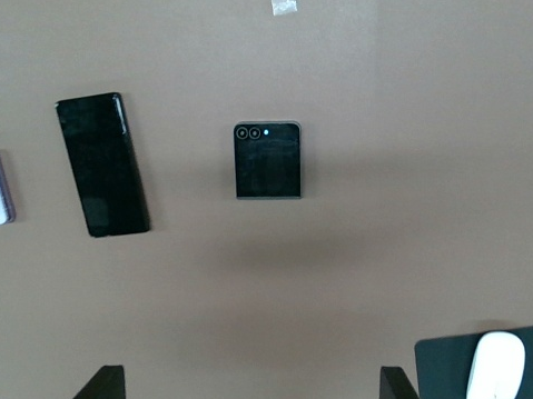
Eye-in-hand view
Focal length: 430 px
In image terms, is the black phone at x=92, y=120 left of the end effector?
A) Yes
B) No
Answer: A)
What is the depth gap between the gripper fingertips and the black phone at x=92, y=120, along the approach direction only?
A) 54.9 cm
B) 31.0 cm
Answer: B)
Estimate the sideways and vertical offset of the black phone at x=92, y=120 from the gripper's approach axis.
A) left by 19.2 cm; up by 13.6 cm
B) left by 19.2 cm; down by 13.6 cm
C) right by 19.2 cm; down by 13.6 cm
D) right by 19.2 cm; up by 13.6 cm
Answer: A)
